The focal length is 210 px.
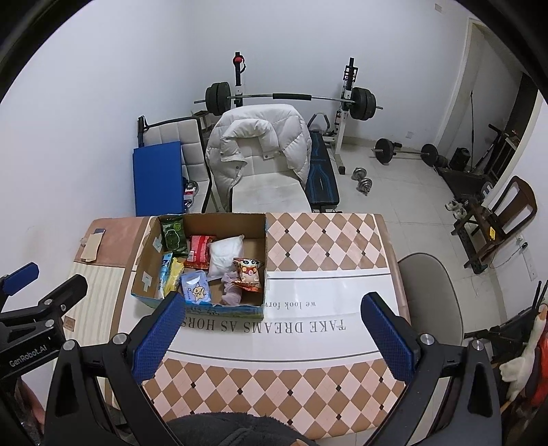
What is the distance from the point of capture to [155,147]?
961 mm

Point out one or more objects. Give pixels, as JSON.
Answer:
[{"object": "plush duck", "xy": [521, 360]}]

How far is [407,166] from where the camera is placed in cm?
199.5

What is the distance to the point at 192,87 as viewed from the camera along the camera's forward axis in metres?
1.54

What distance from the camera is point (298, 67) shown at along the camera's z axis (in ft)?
4.92

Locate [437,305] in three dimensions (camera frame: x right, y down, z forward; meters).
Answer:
(0.431, 0.190, 0.398)

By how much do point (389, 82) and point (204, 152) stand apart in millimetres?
1953

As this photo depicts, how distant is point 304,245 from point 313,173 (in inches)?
45.93

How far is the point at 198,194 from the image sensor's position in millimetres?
1145

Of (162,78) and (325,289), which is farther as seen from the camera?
(162,78)

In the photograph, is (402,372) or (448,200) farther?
(448,200)

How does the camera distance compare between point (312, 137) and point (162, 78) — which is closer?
point (162, 78)

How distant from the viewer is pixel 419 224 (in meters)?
1.50

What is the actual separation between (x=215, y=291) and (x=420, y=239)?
1.63m

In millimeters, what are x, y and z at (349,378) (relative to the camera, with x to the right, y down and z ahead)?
(187, 349, 392)

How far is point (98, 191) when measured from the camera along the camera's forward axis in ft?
2.32

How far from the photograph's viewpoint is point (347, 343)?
1.460 feet

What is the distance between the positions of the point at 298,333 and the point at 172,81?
69.59 inches
